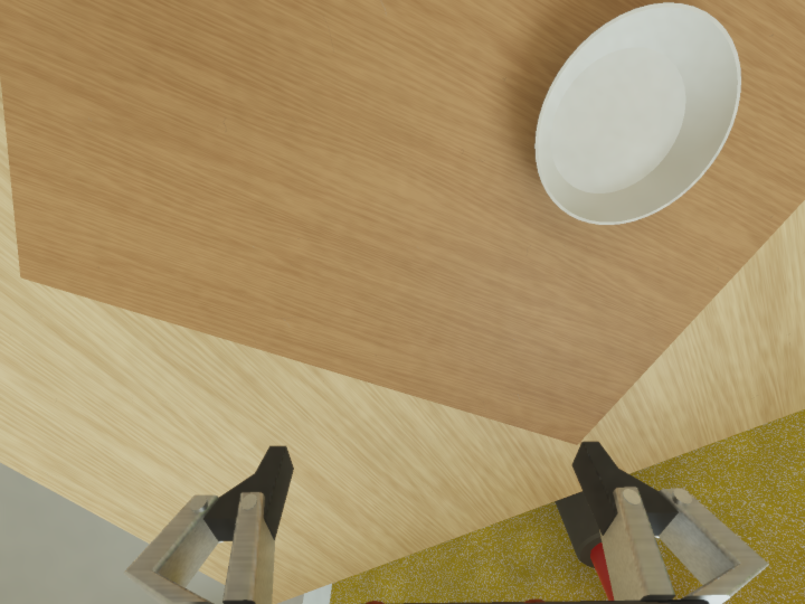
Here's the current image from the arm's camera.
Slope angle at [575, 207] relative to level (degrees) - 54 degrees
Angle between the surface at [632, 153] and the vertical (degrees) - 90 degrees
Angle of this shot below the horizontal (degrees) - 61 degrees
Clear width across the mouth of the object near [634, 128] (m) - 0.111 m
